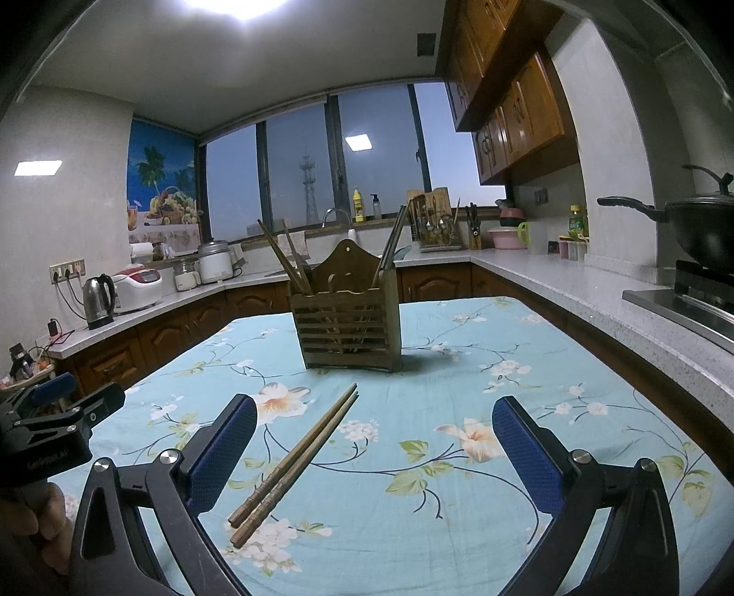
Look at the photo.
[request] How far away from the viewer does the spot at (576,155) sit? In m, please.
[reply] About 0.821 m from the camera.
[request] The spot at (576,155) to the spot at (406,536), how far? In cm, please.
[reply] Close to 135.9 cm.
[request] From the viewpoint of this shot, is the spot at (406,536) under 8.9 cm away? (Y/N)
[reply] N.
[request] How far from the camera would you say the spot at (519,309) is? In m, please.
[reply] Looks like 0.578 m.
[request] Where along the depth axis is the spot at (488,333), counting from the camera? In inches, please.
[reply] It's roughly 18.3 in from the lens.
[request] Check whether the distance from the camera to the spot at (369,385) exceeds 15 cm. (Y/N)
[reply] Y.
